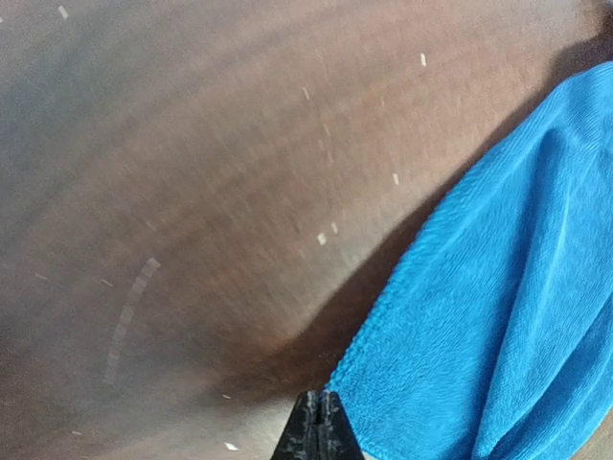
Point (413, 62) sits 11.2 cm from the camera.
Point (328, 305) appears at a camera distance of 11.1 cm.
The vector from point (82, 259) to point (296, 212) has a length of 8.2 cm.
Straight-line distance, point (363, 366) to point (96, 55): 16.0 cm.
